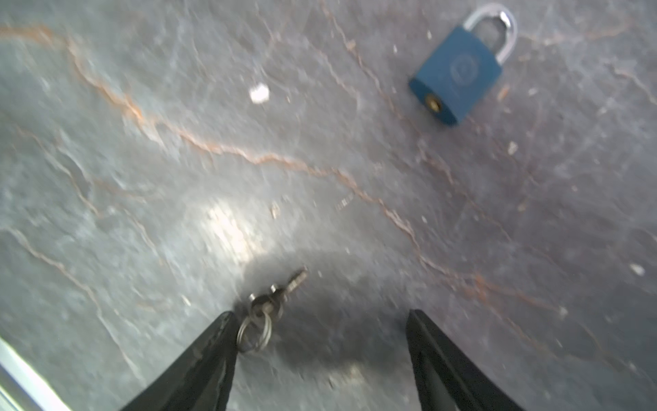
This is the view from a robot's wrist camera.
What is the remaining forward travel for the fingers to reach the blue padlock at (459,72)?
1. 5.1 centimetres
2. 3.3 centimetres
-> 2
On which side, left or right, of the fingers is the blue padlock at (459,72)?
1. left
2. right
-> 2
